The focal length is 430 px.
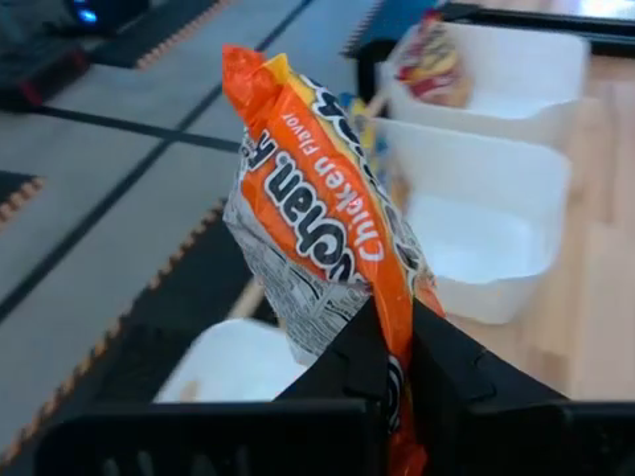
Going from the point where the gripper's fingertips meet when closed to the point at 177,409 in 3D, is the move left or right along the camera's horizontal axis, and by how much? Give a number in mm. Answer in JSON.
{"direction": "left", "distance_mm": 31}

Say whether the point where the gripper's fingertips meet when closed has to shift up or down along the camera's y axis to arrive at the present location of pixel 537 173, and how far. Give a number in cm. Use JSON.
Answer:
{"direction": "up", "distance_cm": 7.5}

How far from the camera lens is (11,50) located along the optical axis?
111.08 inches

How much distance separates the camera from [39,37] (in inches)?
114.50

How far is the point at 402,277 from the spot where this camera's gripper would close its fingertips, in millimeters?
22

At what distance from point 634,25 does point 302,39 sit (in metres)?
2.35

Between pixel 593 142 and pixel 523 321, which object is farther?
pixel 593 142

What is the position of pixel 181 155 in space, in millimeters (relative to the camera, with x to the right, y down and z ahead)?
(-619, -381, 2033)

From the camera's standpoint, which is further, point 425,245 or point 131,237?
point 131,237

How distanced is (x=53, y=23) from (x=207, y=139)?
2.00 m

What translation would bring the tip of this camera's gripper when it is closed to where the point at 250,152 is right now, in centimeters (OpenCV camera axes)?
(-3.7, -4.3, 0.8)

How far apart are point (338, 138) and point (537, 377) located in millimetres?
287

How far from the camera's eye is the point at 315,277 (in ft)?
0.34

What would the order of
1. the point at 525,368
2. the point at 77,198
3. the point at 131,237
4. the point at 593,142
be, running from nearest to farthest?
the point at 525,368
the point at 593,142
the point at 131,237
the point at 77,198

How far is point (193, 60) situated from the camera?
270.6cm

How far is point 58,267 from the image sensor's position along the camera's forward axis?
1679mm

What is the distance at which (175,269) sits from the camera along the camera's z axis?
1.50 metres

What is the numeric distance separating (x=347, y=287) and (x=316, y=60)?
2562mm

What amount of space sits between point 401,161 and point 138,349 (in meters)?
0.53

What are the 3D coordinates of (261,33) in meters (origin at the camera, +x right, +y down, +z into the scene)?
(-0.358, -1.326, 2.816)

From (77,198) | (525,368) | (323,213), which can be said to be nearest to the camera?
(323,213)

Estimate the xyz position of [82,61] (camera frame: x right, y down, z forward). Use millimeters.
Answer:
(-1454, -1100, 2784)

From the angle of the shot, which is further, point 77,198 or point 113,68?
point 113,68

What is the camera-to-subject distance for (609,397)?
0.934 ft

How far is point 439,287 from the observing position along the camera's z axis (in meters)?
0.32

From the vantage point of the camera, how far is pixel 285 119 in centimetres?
11.0

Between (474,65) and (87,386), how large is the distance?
2.343 ft
